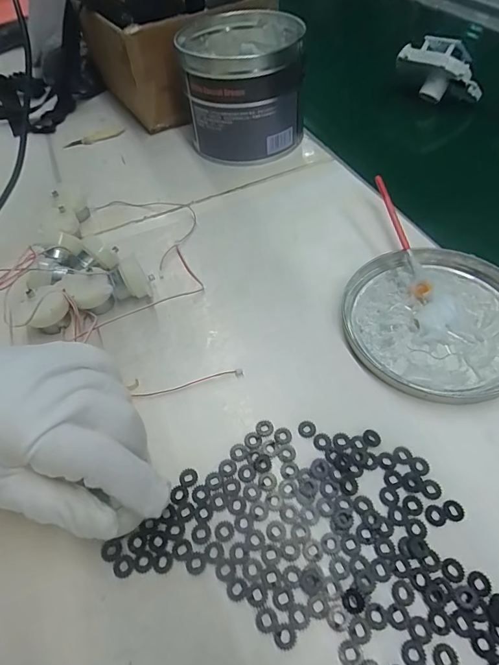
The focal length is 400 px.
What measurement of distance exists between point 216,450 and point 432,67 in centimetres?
49.2

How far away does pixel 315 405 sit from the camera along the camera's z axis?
25.5 centimetres

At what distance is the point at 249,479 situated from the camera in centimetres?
23.0

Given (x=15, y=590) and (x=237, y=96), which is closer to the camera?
(x=15, y=590)

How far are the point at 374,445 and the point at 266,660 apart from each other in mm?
119

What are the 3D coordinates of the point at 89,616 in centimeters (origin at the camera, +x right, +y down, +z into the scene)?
(-7.8, 13.8, 19.4)

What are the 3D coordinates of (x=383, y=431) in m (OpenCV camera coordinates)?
(0.081, 0.060, 0.242)

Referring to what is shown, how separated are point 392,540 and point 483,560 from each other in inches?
1.73

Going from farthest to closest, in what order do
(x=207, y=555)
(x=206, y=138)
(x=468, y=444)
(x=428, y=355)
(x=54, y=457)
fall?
(x=206, y=138) > (x=428, y=355) > (x=468, y=444) > (x=207, y=555) > (x=54, y=457)

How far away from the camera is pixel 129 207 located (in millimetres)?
396

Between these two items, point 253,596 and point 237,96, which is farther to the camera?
point 237,96

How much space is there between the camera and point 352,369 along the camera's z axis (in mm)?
271

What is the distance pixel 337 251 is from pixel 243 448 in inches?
7.48

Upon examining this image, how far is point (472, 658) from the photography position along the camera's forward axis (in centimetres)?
17.7

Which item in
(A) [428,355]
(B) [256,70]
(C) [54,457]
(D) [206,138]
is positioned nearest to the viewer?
(C) [54,457]

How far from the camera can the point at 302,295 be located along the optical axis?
313mm

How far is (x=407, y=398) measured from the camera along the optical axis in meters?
0.255

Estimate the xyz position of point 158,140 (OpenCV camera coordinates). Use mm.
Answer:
(-109, -230, 478)

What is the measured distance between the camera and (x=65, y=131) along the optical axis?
50.3 centimetres

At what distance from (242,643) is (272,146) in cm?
41.7

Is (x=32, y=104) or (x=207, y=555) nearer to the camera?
(x=207, y=555)

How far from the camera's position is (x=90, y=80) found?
22.18 inches

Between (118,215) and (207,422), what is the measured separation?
0.242 metres
